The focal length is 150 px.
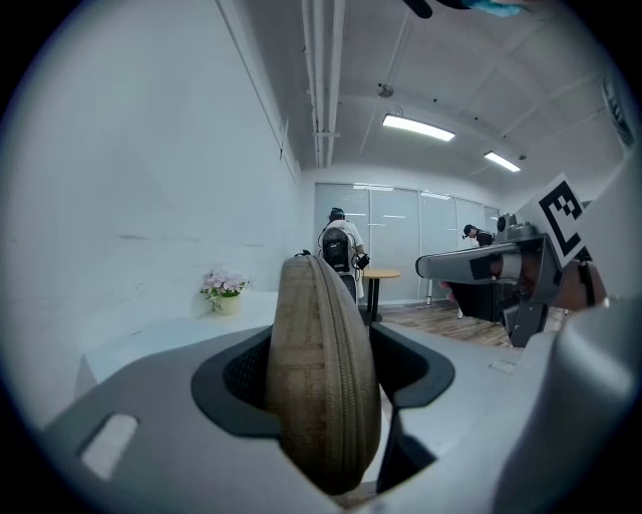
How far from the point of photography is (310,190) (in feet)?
8.594

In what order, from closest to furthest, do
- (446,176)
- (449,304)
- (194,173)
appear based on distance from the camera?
(194,173), (449,304), (446,176)

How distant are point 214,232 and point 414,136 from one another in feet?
12.746

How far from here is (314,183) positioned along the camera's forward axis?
262.1 cm

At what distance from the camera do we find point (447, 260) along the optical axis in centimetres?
12.8

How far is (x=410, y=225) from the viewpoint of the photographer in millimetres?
2715

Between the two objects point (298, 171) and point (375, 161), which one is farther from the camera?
point (375, 161)

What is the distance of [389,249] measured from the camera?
2727 mm

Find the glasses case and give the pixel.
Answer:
[322, 381]

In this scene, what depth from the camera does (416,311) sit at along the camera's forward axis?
2.236 meters

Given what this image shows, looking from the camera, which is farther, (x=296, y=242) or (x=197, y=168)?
(x=296, y=242)

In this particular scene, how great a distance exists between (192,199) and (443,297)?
13.012 ft

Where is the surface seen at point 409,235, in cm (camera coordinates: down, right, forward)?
(-37.5, 169.2, 272.4)

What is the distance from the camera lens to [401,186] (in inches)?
104.71

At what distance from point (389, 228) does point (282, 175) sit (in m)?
2.106

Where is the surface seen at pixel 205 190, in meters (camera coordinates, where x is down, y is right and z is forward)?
(-0.263, -0.482, 0.501)

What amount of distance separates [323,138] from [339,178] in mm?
806

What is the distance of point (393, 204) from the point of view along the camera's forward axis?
105.96 inches
